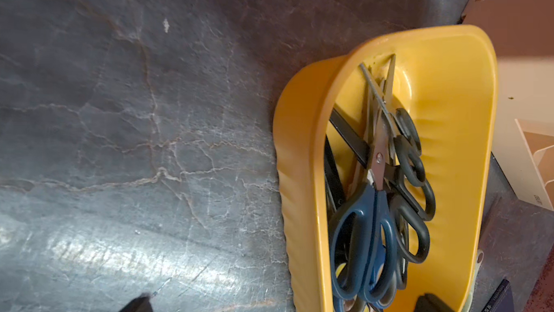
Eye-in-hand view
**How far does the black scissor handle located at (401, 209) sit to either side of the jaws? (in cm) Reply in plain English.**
9.1 centimeters to the right to line up with the black scissor handle located at (401, 209).

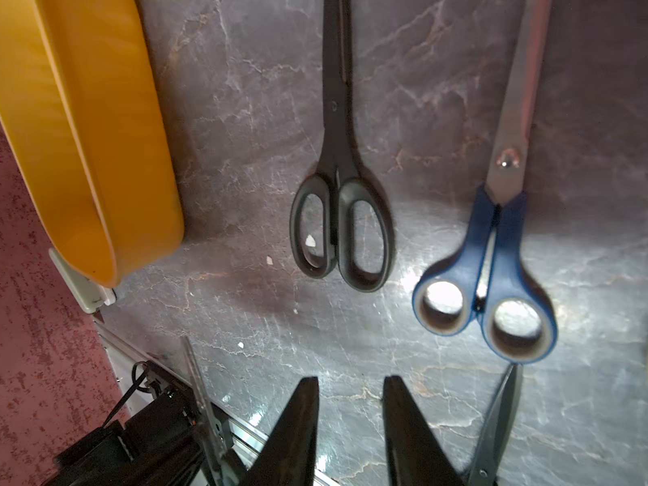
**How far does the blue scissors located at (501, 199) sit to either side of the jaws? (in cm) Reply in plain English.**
6.7 centimeters to the right to line up with the blue scissors located at (501, 199).

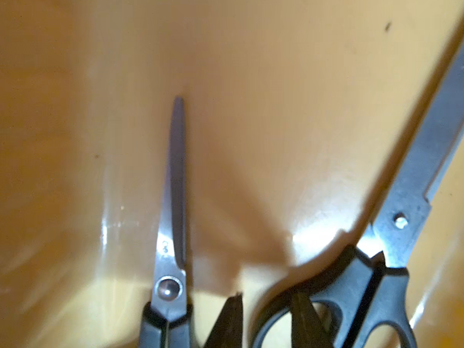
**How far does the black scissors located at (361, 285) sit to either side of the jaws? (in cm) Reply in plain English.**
3.6 centimeters to the right to line up with the black scissors located at (361, 285).

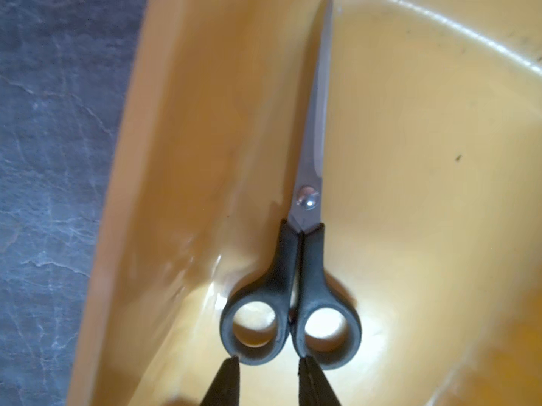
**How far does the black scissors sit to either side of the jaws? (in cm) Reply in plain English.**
1.3 centimeters to the right to line up with the black scissors.

